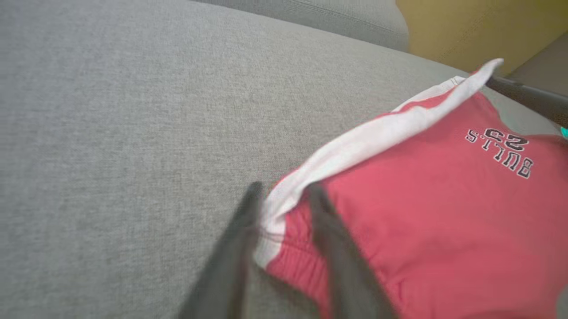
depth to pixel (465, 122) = 0.202 m
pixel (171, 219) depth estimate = 0.097 m
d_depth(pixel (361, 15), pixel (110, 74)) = 0.294 m
